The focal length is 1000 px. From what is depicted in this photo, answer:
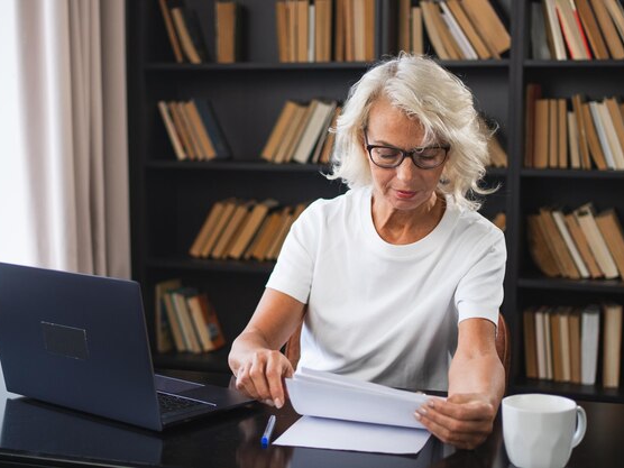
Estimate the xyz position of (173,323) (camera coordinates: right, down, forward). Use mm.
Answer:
(-544, 352, 3913)

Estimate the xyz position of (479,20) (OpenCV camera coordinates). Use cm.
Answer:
(58, -73, 345)

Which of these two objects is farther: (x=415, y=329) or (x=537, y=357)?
(x=537, y=357)

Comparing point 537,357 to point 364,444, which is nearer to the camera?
point 364,444

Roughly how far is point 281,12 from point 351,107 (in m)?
1.70

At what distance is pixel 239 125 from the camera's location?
3.97m

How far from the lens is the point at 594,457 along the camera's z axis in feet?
4.82

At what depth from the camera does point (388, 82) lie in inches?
79.5

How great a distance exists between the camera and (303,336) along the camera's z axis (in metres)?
2.18

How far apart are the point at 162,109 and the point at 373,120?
193 cm

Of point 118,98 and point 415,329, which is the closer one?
point 415,329

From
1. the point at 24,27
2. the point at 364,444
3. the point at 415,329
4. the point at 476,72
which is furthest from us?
the point at 476,72

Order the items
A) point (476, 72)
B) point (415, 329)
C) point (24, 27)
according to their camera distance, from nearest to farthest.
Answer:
point (415, 329) < point (24, 27) < point (476, 72)

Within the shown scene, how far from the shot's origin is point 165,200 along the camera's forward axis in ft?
13.1

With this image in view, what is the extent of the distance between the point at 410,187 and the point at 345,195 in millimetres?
322

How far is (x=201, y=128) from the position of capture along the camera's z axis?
3796mm

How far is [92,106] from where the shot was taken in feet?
11.4

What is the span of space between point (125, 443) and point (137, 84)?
8.05ft

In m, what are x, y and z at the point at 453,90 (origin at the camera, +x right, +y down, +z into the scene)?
(0.29, -0.29, 2.03)

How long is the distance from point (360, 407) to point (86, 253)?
2.08m

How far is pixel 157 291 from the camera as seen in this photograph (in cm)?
389

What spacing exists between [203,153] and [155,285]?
56cm

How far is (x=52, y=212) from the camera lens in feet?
10.8
